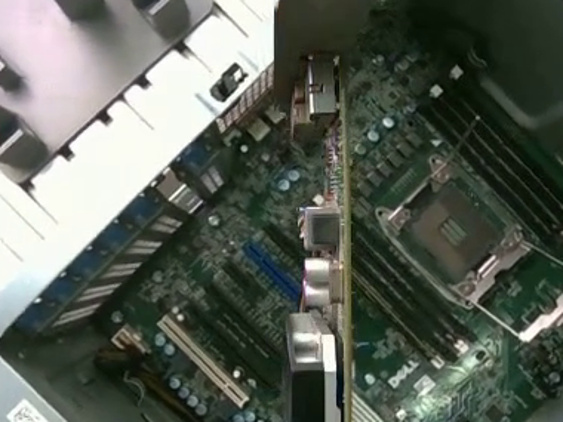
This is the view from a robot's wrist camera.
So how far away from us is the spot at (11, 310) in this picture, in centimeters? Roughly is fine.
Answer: 28 centimeters
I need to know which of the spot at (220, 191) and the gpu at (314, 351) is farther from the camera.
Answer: The spot at (220, 191)
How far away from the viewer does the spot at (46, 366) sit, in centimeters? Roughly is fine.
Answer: 31 centimeters
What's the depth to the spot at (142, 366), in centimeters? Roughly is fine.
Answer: 42 centimeters
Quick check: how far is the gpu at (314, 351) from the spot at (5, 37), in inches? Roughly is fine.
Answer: 17 inches
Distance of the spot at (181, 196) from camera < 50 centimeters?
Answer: Yes
